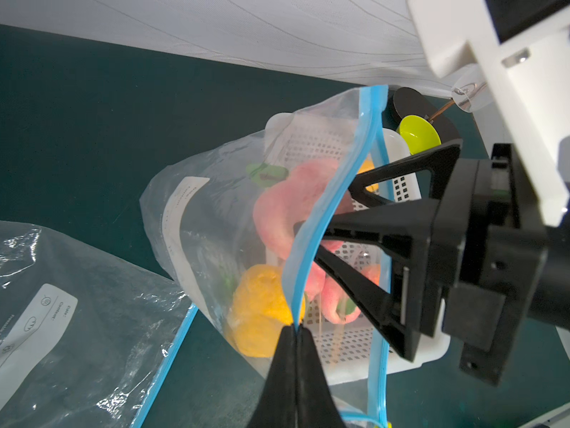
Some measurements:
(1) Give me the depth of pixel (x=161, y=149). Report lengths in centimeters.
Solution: 41.5
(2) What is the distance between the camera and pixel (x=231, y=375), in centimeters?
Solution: 34.8
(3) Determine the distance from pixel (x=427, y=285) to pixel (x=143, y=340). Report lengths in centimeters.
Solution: 36.6
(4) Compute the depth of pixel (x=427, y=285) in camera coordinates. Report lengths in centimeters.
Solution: 9.2
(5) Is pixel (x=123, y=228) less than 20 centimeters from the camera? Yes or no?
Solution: no
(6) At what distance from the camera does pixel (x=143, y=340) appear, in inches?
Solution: 13.1
